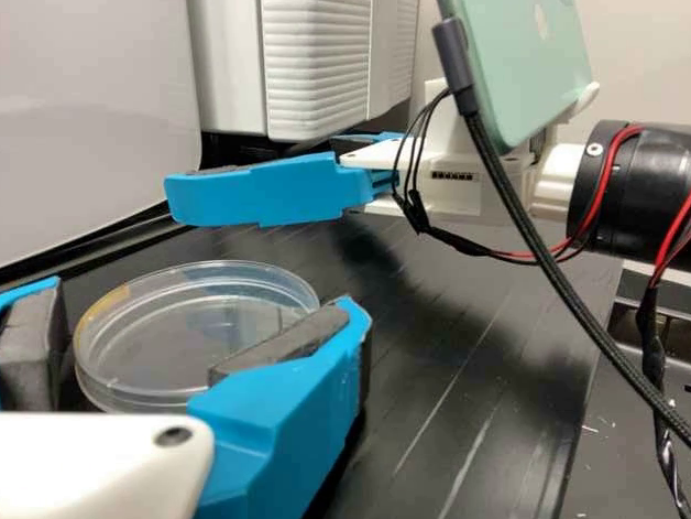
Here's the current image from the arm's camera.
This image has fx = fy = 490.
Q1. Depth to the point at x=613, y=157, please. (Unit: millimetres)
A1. 190

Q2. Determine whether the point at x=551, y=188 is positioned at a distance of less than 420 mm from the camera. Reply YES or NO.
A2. YES

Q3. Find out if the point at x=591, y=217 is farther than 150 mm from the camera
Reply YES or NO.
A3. YES

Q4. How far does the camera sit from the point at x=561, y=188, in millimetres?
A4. 200

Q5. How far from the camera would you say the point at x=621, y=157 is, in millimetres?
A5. 189

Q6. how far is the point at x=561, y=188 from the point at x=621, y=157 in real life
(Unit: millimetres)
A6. 23

